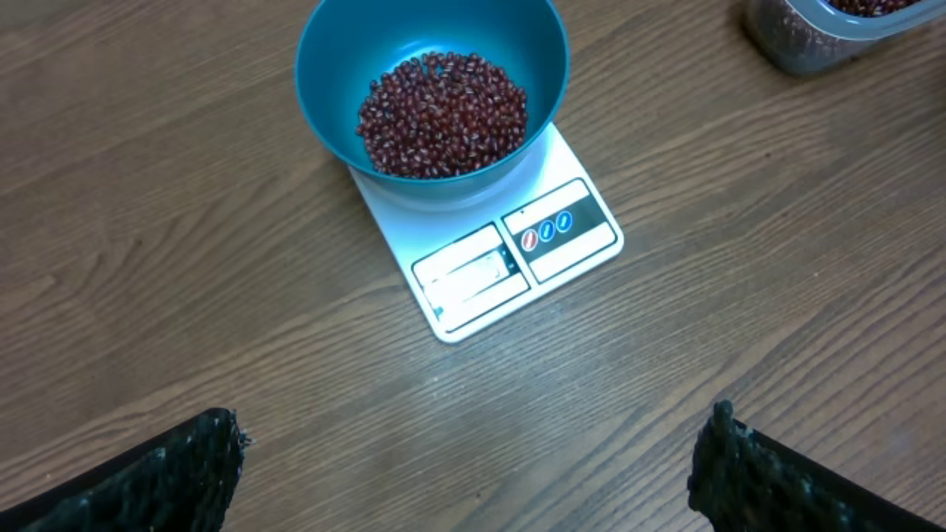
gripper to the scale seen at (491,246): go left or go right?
Right
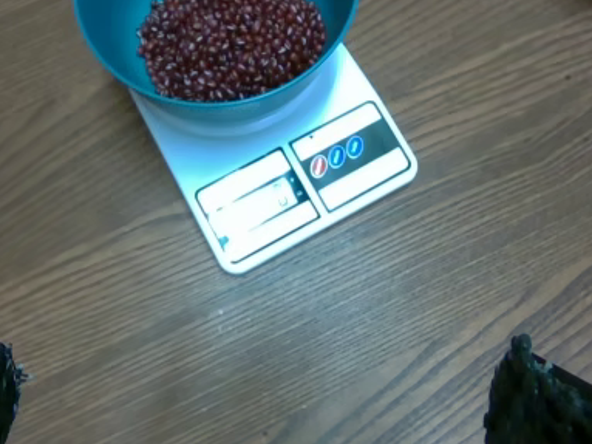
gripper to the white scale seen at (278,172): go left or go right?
Right
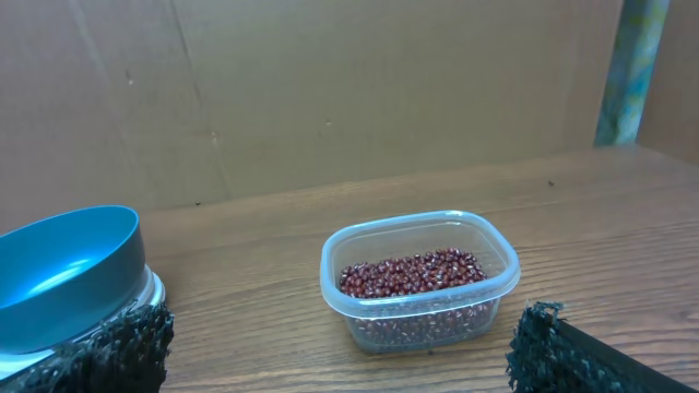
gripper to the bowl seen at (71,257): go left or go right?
Left
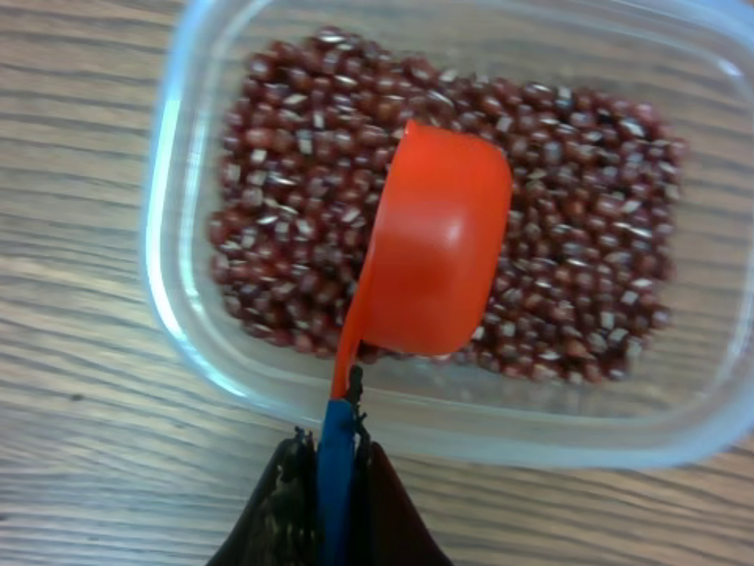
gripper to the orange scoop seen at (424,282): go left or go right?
Right
